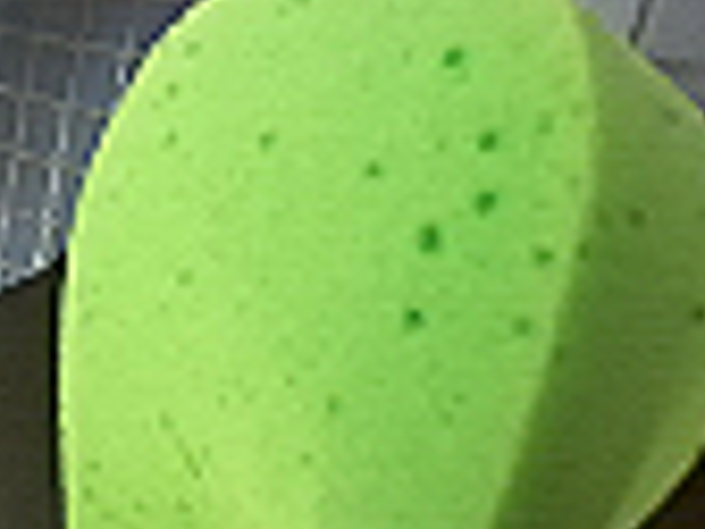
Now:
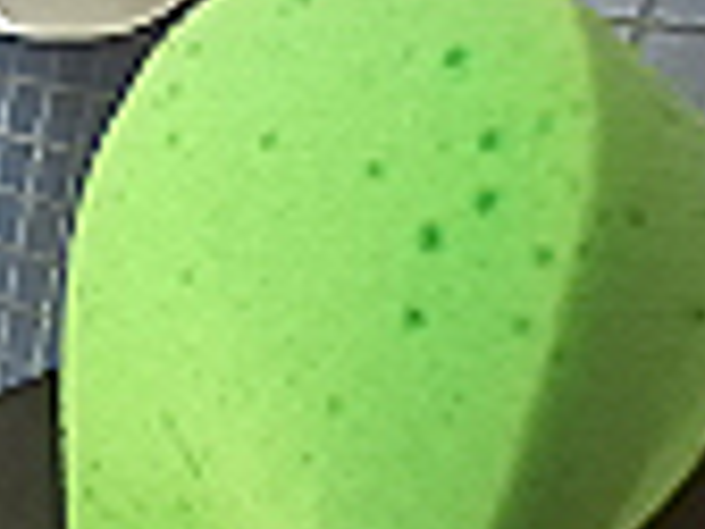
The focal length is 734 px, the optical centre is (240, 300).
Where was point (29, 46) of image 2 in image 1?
out of view
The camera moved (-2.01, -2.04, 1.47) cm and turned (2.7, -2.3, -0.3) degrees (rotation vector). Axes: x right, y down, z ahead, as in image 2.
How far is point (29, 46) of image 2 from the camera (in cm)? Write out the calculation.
In image 1: out of view, so can't triangulate
Estimated depth ~ 68.8 cm
